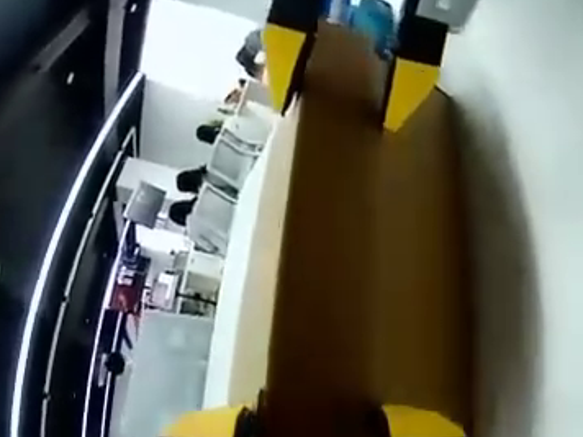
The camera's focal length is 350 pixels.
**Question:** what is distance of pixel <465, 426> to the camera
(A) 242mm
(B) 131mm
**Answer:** (B) 131mm

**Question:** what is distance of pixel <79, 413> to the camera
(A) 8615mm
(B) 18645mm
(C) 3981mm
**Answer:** (C) 3981mm

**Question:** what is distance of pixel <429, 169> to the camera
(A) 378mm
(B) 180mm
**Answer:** (B) 180mm

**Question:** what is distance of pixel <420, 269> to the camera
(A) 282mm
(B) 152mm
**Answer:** (B) 152mm

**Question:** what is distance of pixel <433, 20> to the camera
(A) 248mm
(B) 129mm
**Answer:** (B) 129mm

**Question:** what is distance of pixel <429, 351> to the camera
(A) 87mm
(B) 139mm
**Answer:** (B) 139mm

